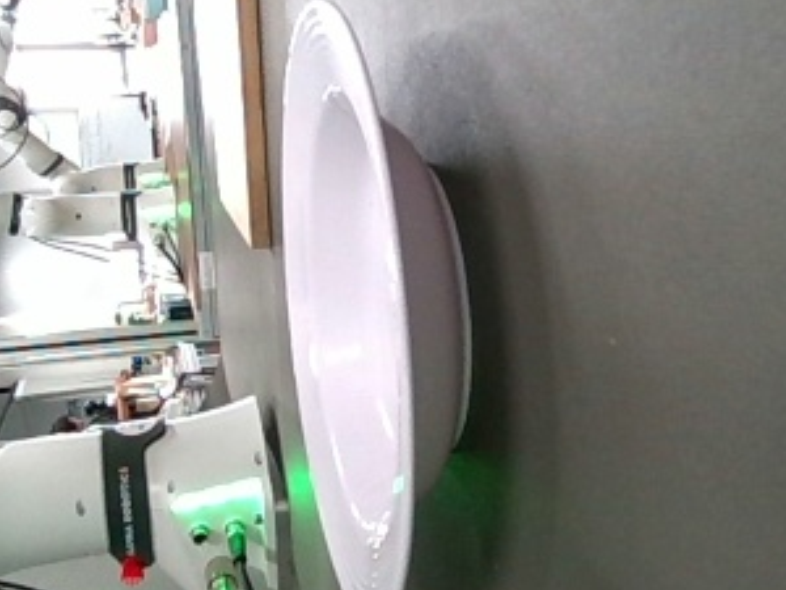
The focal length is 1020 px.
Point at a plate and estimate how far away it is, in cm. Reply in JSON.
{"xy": [352, 373], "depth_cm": 41.0}
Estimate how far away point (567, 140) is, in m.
0.235
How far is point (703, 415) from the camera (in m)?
0.187
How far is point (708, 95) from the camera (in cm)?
17.7
